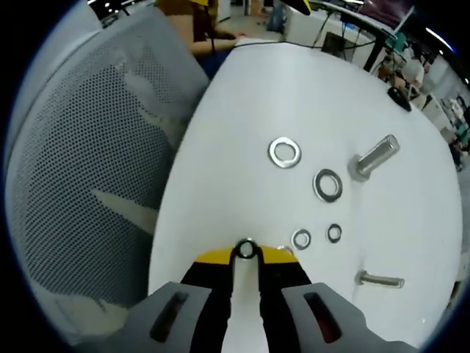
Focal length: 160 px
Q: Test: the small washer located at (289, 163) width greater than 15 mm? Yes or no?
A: yes
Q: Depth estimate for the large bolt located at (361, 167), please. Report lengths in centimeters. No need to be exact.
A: approx. 13 cm
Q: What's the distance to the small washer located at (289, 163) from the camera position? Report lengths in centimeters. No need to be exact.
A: approx. 15 cm
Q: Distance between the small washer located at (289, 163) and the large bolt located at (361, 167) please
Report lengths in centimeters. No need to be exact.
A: approx. 8 cm
